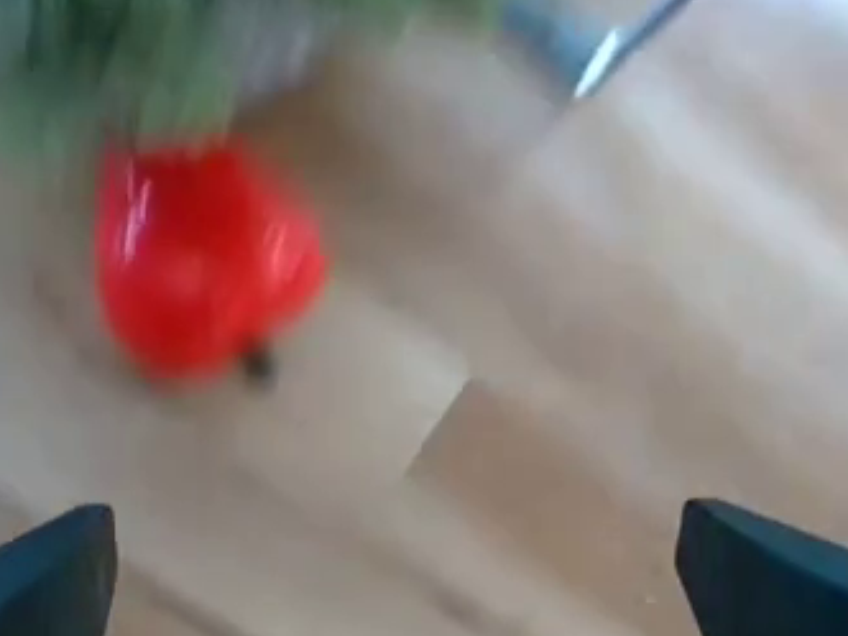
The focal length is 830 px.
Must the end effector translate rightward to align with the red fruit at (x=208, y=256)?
no
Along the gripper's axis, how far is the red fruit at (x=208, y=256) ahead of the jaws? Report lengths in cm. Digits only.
9.3
